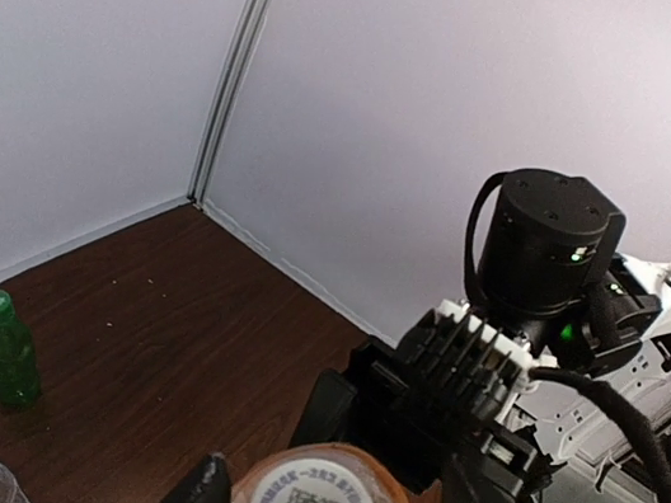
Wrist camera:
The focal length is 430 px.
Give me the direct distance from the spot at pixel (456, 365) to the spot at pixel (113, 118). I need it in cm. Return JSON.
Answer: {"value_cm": 65.0}
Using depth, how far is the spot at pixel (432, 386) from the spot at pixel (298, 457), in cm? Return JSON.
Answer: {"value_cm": 4.1}
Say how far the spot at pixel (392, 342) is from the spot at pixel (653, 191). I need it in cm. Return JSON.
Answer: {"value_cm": 53.1}
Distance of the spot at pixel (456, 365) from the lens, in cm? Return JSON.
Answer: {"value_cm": 10.6}
